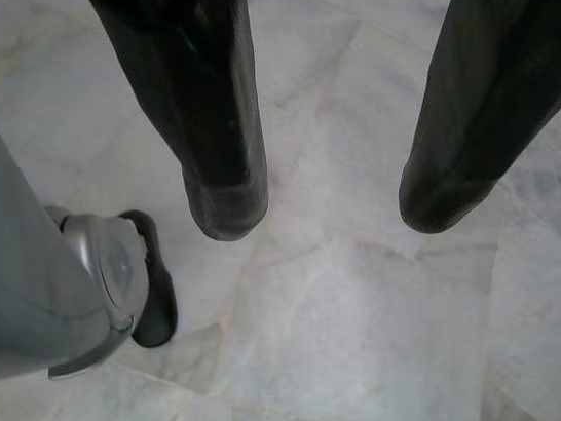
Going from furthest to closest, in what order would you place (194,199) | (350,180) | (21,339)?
1. (350,180)
2. (21,339)
3. (194,199)

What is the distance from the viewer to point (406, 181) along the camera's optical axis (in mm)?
98

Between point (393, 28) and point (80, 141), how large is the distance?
0.560 metres

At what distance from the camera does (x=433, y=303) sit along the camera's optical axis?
2.041ft

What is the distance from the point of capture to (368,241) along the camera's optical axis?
632 millimetres

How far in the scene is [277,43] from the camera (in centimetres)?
69.0

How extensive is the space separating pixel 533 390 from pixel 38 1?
100.2cm

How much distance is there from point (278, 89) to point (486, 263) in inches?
17.56

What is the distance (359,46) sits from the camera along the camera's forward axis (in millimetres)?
709

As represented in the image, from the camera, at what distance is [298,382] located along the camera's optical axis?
57.4 centimetres

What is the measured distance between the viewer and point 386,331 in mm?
605

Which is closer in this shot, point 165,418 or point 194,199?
point 194,199

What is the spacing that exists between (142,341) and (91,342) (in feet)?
1.122

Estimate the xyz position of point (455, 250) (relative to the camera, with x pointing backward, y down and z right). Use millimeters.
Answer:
(-646, 65, 287)

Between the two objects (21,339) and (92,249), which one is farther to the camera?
(92,249)

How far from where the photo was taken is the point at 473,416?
59.2cm

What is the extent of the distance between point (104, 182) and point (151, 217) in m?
0.087

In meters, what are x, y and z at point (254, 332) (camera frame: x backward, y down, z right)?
(-0.583, 0.176, -0.037)

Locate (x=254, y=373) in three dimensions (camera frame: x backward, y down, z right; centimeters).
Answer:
(-57.0, 23.2, -3.7)

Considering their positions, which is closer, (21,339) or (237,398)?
(21,339)

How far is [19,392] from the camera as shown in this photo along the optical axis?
0.535 metres

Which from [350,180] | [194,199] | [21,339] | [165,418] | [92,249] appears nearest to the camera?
[194,199]

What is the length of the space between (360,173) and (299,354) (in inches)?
11.75
